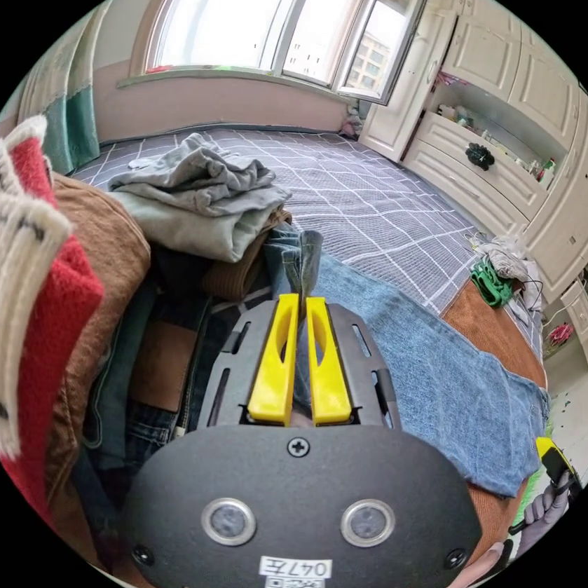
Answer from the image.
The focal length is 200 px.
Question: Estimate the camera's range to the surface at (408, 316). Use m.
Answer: Roughly 0.64 meters

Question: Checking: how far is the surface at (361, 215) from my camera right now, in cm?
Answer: Roughly 110 centimeters

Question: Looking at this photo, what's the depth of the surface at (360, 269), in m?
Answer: Roughly 0.75 meters

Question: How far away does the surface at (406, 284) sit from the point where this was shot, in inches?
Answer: Roughly 31 inches

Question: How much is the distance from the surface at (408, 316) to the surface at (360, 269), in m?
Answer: Roughly 0.26 meters

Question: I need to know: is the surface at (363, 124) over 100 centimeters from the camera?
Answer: Yep

